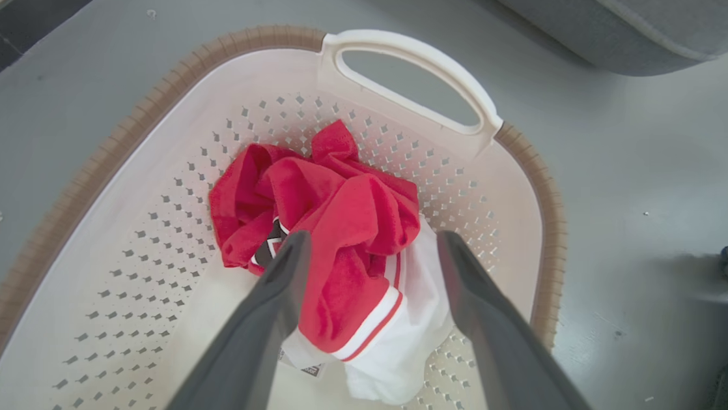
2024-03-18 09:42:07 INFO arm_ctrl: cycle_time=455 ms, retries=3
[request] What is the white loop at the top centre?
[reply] Handle
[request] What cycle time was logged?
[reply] 455 ms
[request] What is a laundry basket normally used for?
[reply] It is used for holding and carrying clothes.
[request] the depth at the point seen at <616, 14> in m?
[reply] 0.278 metres
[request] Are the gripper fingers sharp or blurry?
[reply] Blurry
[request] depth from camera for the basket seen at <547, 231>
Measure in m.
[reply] 0.169 metres
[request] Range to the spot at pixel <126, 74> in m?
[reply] 0.334 metres
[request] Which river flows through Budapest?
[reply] The Danube
